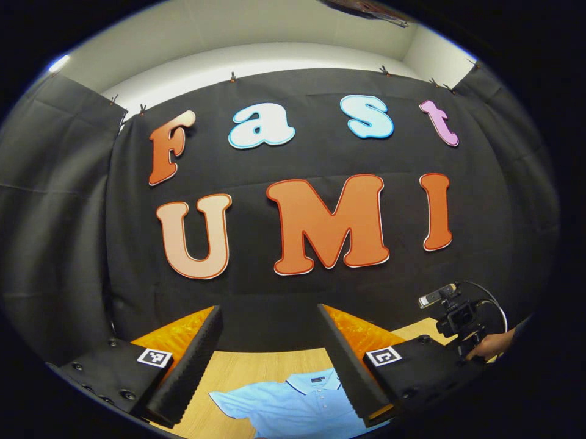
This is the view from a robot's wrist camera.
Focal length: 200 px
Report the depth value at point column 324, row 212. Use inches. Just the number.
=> 22.9
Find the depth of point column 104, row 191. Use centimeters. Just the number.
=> 55.2
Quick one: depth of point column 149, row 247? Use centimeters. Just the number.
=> 59.0
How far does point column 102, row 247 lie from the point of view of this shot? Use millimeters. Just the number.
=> 504
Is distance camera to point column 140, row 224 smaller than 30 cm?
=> no
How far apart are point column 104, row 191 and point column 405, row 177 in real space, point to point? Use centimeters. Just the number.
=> 122.1
